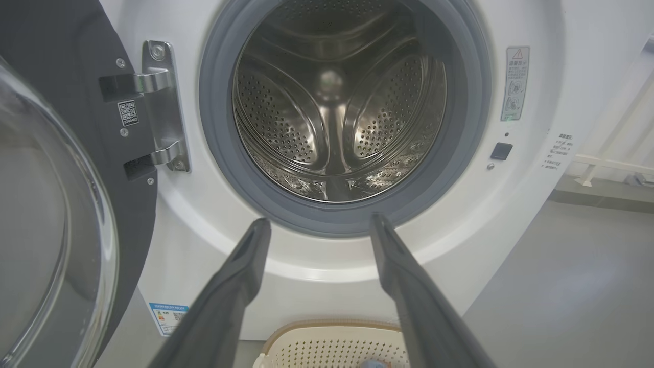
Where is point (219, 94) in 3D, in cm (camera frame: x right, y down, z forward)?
(-10.4, -8.1, 25.1)

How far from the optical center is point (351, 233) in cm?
36.8

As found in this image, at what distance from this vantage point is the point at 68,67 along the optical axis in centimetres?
14.8

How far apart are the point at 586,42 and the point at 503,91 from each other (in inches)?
3.28

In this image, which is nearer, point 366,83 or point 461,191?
point 461,191

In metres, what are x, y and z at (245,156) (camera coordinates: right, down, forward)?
(-0.098, -0.024, 0.316)

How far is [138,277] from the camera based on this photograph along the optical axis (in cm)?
25.8

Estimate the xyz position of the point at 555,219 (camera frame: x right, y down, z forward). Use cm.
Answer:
(98.1, 18.5, 103.9)

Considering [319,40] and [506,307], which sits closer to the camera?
[319,40]

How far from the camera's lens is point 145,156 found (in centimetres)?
24.5

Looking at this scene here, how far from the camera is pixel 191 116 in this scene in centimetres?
26.0

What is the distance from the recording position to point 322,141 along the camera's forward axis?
2.047 feet

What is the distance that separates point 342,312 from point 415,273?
0.406 m

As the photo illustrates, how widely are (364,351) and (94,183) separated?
1.542 feet

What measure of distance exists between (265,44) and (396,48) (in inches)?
10.36

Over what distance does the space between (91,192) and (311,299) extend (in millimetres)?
335

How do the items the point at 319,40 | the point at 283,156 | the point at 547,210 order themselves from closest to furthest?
the point at 319,40 → the point at 283,156 → the point at 547,210

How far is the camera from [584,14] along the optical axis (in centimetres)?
21.8

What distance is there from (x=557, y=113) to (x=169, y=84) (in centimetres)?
40.5

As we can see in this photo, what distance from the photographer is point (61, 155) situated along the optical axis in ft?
0.486

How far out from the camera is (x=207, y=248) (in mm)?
335

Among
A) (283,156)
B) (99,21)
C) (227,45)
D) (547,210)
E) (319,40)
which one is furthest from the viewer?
(547,210)
